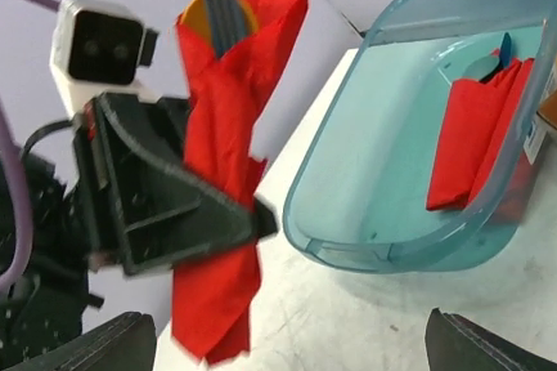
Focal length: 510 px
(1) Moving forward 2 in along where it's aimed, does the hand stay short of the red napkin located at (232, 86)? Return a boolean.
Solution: true
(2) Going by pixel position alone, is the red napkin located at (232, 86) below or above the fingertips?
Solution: The red napkin located at (232, 86) appears above the fingertips in the shot.
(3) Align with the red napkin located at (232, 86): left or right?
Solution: The red napkin located at (232, 86)? left.
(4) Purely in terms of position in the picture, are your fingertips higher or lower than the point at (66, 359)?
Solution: In the picture, the fingertips appear higher than the point at (66, 359).
